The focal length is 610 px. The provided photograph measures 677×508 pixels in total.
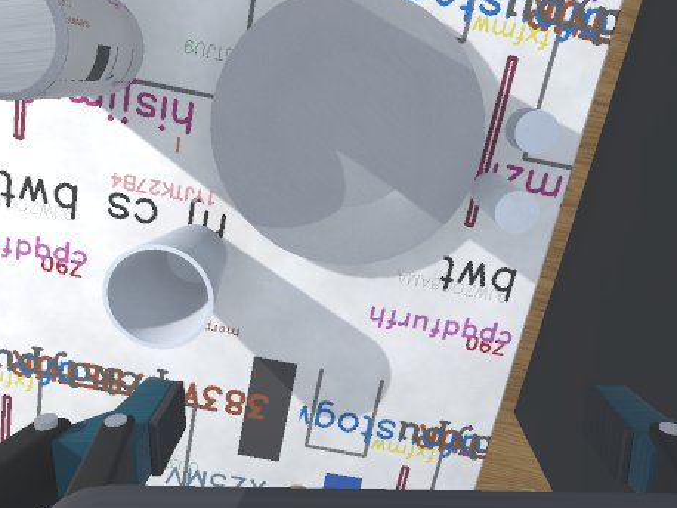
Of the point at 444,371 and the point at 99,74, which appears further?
the point at 444,371

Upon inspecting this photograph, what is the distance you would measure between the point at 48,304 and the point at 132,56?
20.2 centimetres

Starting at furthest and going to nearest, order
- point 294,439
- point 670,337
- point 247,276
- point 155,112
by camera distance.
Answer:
point 670,337, point 294,439, point 247,276, point 155,112

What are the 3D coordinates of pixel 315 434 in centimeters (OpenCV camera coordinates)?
(-1.8, 14.6, 48.9)

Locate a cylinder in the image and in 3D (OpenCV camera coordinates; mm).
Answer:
(504, 203), at (98, -30, 358)

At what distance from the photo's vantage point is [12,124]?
425 millimetres

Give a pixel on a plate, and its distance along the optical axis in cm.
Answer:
[348, 124], 41.7 cm

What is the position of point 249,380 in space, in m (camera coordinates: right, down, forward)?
(-0.070, 0.099, 0.476)

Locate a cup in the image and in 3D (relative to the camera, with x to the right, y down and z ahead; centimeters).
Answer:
[166, 287], at (-12.2, 2.4, 42.8)

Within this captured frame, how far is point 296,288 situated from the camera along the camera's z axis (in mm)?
454

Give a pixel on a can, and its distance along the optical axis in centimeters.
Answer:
(45,37), 29.2 centimeters

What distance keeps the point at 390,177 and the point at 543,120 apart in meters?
0.11

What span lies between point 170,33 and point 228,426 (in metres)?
0.30

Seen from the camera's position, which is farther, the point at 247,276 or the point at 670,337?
the point at 670,337

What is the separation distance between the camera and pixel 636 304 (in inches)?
37.93

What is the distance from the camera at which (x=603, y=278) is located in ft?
3.57

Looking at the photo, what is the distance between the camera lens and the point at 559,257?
1290 mm

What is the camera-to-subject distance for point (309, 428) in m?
0.49

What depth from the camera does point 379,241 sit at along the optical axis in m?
0.43

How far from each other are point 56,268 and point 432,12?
0.33 m

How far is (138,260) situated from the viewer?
39.2 centimetres
